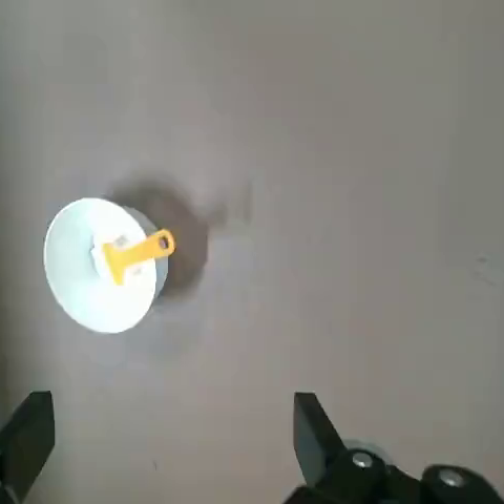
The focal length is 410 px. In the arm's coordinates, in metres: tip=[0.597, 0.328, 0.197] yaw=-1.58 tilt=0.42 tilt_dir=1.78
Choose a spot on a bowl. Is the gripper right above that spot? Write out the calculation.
Bowl: at (104, 266)
Spot straight below the gripper: (286, 275)
Gap right in the image ≈ -0.170 m
Gap up in the image ≈ -0.005 m (measured parallel to the ground, though from here the point appears above the landing spot)
Image right, in the arm's axes = (cos(yaw), sin(yaw)) = (cos(-1.58), sin(-1.58)) = (-0.009, -1.000)
Image up, in the arm's axes = (-sin(yaw), cos(yaw)) = (1.000, -0.009)
Move = gap right × image right + gap up × image up = -0.170 × (-0.009, -1.000) + (-0.005) × (1.000, -0.009) = (-0.003, 0.170) m
Goal = tip + move = (0.597, 0.328) + (-0.003, 0.170) = (0.594, 0.498) m
Distance to move = √((-0.003)² + 0.170²) = 0.170 m
Lined up (within 0.02 m)? 0.170 ≥ 0.02, so no
